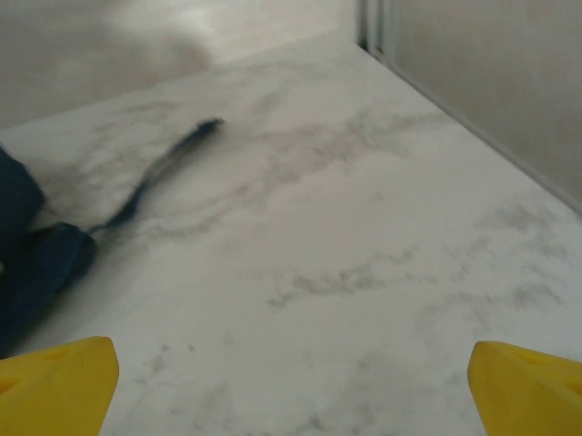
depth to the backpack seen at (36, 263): 22.1 centimetres
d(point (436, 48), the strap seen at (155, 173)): 32.1 centimetres
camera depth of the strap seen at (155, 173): 31.3 centimetres
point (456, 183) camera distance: 25.8 centimetres
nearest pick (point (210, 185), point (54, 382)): point (54, 382)
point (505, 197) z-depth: 24.4 centimetres
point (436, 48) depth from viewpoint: 38.5 centimetres
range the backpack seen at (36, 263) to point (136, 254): 5.9 centimetres
